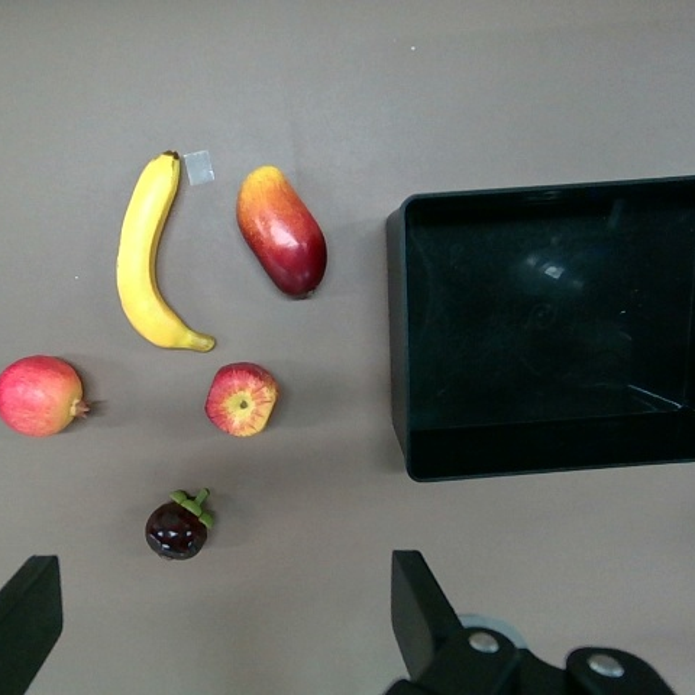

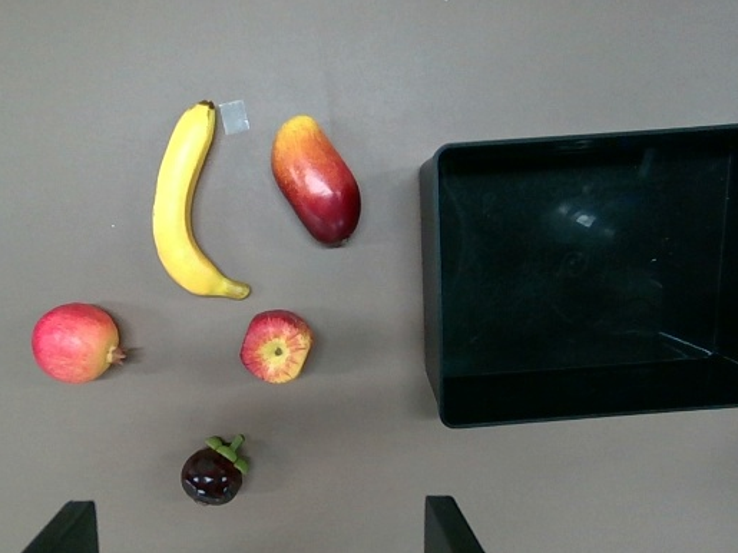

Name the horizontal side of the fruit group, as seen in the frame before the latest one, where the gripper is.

Right.

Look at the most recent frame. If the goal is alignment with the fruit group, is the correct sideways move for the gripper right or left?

Left.

